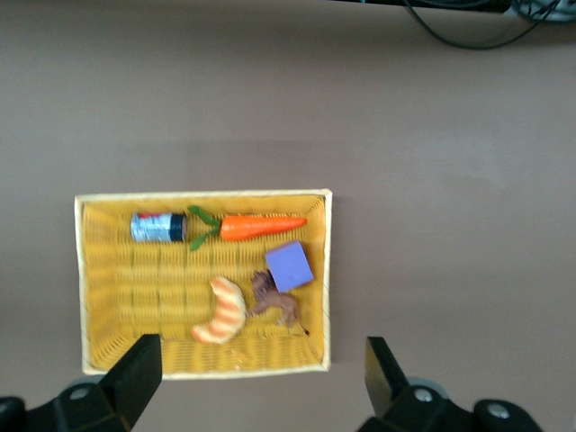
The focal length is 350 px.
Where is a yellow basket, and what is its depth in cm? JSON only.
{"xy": [140, 288], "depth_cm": 59.8}
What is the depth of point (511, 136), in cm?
62.1
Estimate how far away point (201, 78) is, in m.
0.585
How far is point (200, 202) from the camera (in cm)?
54.9
